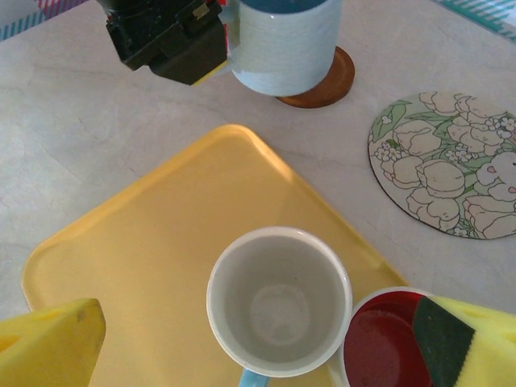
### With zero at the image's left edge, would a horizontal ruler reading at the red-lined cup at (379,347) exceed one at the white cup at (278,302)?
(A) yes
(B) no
A

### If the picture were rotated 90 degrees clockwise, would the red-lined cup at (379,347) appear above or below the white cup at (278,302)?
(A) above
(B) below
B

